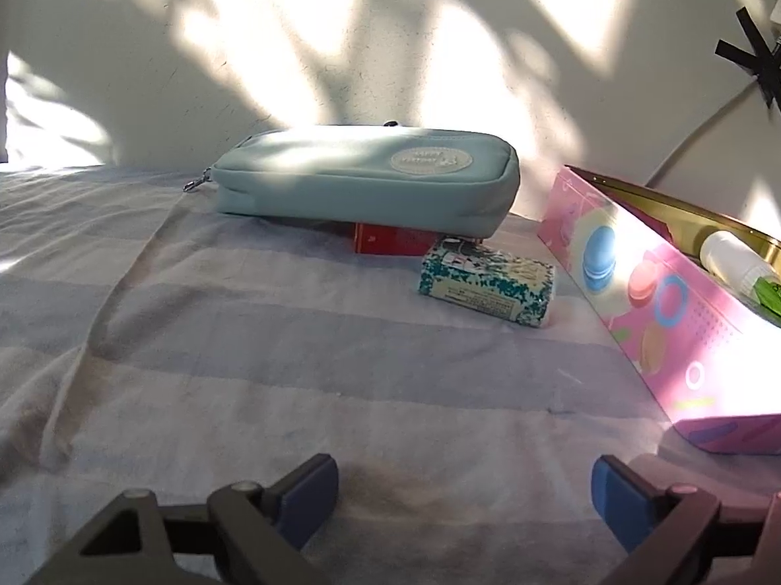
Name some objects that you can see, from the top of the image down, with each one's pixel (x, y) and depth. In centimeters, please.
light blue pencil case: [459, 183]; 29.0 cm
red box: [370, 239]; 31.2 cm
white plastic bottle: [735, 264]; 43.5 cm

